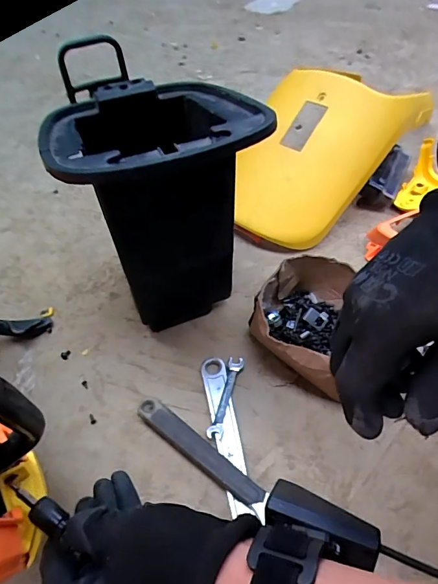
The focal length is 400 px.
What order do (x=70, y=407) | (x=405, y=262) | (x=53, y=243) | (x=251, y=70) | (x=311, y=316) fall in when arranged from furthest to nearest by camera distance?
(x=251, y=70), (x=53, y=243), (x=311, y=316), (x=70, y=407), (x=405, y=262)

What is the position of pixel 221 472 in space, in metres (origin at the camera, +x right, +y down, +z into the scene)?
(0.004, 0.230, 0.504)

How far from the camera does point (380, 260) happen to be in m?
0.228

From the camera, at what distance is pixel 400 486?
0.507 m

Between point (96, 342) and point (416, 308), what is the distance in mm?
565

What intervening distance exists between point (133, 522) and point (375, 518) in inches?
15.00

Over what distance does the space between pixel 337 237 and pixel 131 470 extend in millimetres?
570

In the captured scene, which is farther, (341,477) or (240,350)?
(240,350)

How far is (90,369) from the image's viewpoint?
64.0 cm

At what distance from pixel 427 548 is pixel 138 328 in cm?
50.1

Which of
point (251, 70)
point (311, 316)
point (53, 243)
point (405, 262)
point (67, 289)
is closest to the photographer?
point (405, 262)

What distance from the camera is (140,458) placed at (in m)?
0.541

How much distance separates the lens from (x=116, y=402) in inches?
23.73

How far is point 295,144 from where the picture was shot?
115.1 cm

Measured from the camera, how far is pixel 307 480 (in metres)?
0.514

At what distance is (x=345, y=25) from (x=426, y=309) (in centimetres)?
188.7

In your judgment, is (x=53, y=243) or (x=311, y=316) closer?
(x=311, y=316)

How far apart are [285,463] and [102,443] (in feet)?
0.833

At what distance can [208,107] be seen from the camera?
0.531 m

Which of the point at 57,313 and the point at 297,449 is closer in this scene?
the point at 297,449

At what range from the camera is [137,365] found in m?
0.641

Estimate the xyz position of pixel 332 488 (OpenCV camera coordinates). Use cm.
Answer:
(14.5, 25.2, 50.9)

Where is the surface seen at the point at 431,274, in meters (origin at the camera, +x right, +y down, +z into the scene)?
(0.108, -0.009, 0.201)
